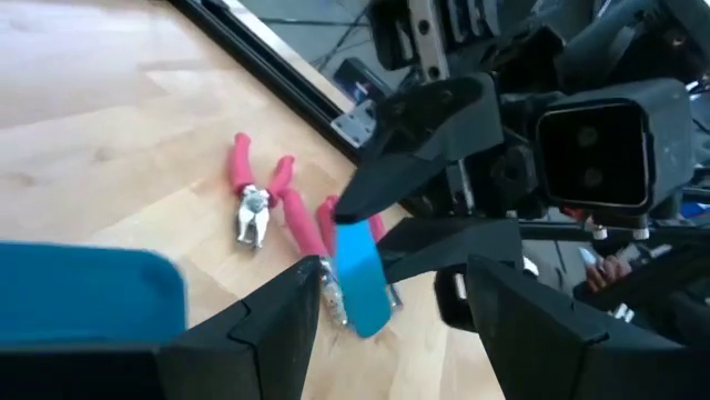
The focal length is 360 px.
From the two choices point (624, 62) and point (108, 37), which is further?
point (108, 37)

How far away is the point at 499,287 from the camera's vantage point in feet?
0.28

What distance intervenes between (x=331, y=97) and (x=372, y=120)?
0.08 m

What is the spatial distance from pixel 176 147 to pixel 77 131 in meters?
0.07

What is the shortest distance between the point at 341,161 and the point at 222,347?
0.43 m

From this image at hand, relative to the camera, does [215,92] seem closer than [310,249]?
No

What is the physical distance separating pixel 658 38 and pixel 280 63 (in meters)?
0.46

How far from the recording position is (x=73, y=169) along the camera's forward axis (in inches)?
9.73

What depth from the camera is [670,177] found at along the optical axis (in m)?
0.14

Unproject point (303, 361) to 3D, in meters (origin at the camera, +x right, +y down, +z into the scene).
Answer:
(-0.013, 0.038, 0.087)

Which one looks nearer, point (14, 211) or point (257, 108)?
point (14, 211)

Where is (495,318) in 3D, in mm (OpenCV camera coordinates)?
(33, 28, 87)

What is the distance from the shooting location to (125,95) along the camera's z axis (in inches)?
12.74

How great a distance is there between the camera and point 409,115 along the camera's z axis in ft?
0.53

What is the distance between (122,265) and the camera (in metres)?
0.17

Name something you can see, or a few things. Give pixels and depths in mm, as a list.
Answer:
- pink tools (261, 200): 315 mm

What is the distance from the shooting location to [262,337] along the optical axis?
61mm

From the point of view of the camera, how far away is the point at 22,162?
229 millimetres
